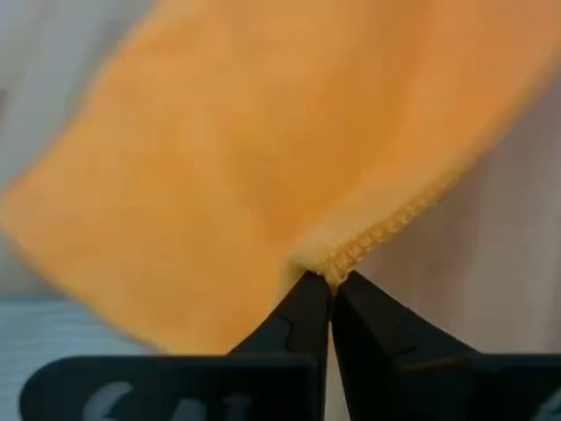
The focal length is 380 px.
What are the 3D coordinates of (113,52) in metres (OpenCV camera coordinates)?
(-0.113, -0.108, 0.260)

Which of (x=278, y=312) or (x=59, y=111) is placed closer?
(x=278, y=312)

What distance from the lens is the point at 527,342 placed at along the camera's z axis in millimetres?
183

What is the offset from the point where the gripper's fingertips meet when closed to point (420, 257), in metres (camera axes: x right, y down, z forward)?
(0.062, 0.005, 0.091)

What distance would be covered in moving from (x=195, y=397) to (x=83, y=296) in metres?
0.214

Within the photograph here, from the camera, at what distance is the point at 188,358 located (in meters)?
0.036

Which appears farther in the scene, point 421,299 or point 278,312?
point 421,299

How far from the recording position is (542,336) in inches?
7.20

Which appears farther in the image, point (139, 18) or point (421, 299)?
point (139, 18)

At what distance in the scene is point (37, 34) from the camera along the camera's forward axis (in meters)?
0.274

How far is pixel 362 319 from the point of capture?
70 mm

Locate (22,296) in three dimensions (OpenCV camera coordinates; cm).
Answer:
(-15.5, 5.2, 22.9)

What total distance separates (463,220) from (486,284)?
35 mm

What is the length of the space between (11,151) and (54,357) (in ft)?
0.452

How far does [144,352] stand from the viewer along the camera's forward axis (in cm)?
20.6

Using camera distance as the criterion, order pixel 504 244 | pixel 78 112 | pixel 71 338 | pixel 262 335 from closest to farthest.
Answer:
pixel 262 335
pixel 504 244
pixel 71 338
pixel 78 112

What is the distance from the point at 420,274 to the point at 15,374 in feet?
0.771

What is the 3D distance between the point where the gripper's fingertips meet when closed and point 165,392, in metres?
0.077

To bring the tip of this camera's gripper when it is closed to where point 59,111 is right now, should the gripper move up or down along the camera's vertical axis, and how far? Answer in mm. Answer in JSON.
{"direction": "up", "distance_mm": 86}

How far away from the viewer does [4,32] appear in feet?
0.914

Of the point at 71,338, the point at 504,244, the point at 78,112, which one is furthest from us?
the point at 78,112

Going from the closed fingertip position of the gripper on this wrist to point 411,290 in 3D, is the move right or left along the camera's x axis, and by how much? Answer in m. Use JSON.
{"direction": "right", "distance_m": 0.056}

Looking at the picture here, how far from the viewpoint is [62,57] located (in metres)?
0.266

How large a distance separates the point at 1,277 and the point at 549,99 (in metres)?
0.341

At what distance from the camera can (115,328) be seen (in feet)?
0.698

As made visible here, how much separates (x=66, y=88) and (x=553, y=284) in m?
0.318

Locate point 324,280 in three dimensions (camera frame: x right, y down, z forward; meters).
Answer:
(0.011, 0.017, 0.092)
